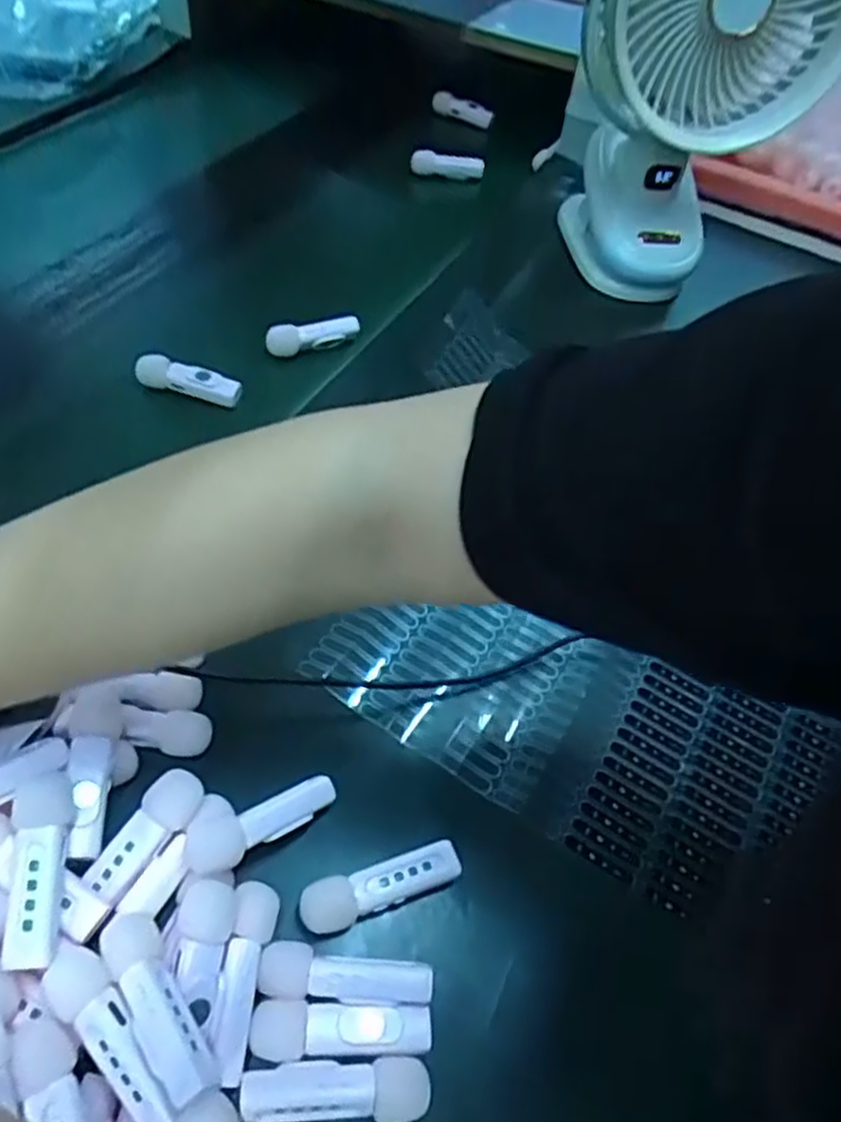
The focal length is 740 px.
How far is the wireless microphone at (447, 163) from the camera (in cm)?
65.1
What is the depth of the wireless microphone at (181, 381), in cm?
45.7
